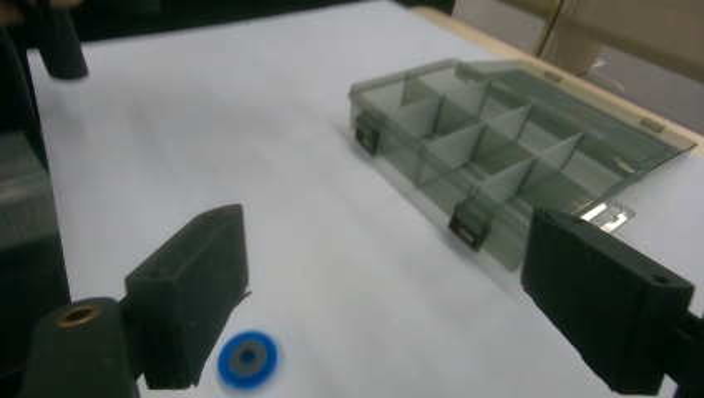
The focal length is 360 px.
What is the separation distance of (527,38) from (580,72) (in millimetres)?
420

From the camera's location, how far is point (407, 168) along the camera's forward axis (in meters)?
0.281

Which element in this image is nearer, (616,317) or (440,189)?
(616,317)

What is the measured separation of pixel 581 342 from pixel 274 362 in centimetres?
15.1

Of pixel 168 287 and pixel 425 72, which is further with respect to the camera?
pixel 425 72

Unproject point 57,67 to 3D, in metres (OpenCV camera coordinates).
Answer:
(-0.200, -0.091, 0.245)

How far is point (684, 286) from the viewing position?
0.200 ft

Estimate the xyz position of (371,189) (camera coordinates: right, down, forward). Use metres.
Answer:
(0.016, -0.008, 0.281)

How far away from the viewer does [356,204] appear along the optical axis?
0.880 ft

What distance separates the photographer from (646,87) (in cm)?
170.5

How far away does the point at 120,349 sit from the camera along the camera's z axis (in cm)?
5.2

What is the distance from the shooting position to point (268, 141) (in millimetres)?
316

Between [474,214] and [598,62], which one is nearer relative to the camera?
[474,214]

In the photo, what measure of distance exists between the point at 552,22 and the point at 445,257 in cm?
151.3

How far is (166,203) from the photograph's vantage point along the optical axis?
0.259 m

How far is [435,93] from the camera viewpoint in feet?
1.024

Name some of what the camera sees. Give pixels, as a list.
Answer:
- small blue ring (248, 359)

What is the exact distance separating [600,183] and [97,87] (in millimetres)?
473
